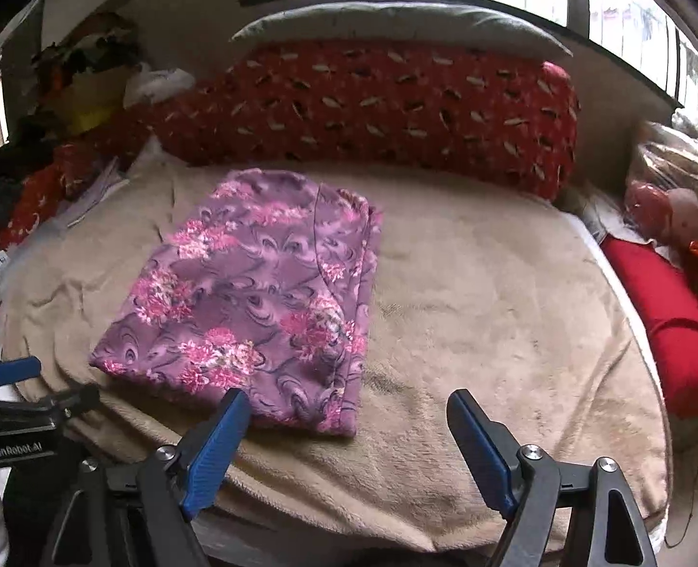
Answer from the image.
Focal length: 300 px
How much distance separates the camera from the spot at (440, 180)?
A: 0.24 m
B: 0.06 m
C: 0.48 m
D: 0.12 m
C
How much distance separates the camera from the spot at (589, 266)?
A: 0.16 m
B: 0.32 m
B
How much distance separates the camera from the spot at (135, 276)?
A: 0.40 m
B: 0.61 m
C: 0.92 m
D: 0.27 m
D
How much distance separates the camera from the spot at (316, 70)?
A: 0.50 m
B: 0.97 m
A
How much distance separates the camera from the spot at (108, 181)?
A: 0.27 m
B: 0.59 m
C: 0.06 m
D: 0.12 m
B
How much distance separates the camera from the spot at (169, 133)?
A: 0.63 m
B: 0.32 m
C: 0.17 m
A
